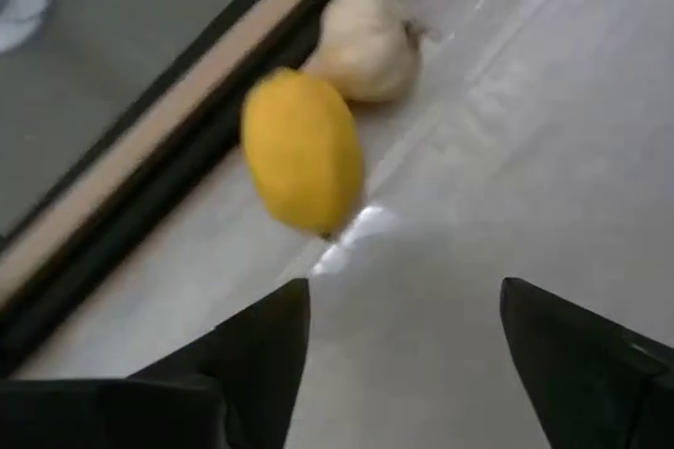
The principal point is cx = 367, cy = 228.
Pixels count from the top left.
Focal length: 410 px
how far is the whitish bulb from the camera along each axis (x right, y up, z backward)? give three numbers in cm.
Answer: (-0.1, 6.7, -15.8)
